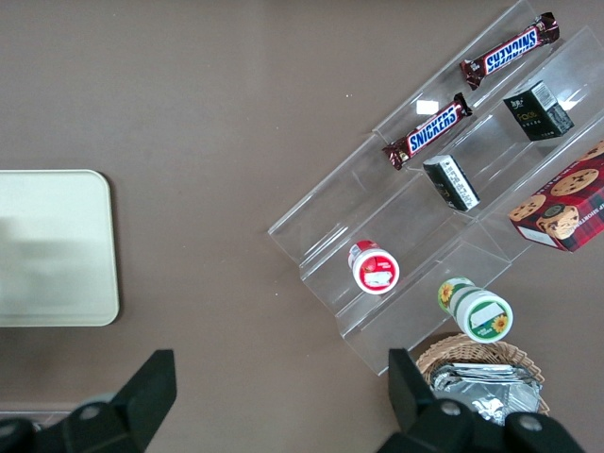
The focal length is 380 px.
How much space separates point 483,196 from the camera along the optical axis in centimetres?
59.1

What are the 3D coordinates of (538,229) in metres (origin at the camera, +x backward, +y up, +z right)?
(-0.392, -0.006, 0.240)

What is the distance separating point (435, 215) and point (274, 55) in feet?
1.178

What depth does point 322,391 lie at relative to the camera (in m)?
0.657

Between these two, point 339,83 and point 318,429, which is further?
point 318,429

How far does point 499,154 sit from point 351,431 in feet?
1.751

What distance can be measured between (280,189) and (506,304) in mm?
360

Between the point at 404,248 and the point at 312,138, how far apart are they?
233 mm

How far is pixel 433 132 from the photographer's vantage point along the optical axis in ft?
1.678

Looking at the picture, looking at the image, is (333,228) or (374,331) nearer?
(374,331)

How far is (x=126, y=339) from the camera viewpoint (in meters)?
0.649

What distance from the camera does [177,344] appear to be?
64.7 centimetres

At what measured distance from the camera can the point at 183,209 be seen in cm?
61.4

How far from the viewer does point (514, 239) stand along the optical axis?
1.697 feet

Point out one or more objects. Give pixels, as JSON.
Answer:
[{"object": "clear acrylic step display", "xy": [444, 198]}]

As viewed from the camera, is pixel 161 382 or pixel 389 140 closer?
pixel 161 382

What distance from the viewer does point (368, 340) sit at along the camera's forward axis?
1.839ft

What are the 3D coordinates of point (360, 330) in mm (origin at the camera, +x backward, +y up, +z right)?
(-551, -158, 77)
